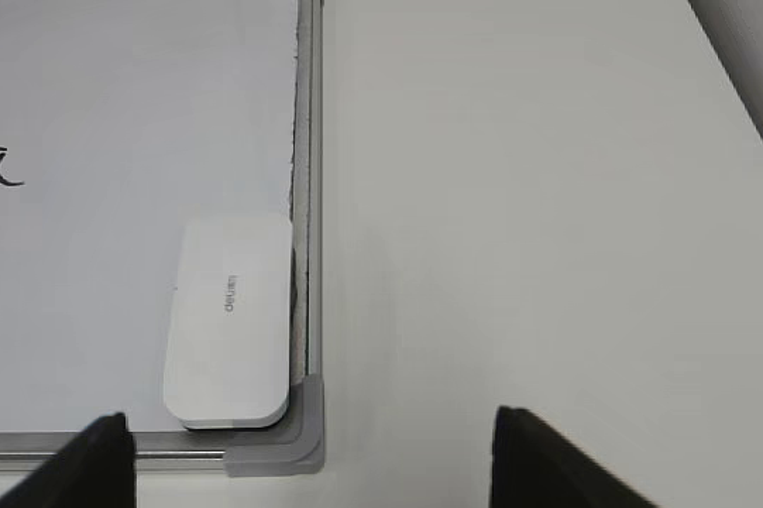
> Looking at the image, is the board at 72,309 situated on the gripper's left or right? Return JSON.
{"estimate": "left"}
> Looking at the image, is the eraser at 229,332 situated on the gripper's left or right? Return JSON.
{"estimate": "left"}
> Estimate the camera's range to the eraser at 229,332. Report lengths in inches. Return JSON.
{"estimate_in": 13.8}
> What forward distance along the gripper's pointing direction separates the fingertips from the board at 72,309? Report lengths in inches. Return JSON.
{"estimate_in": 10.1}
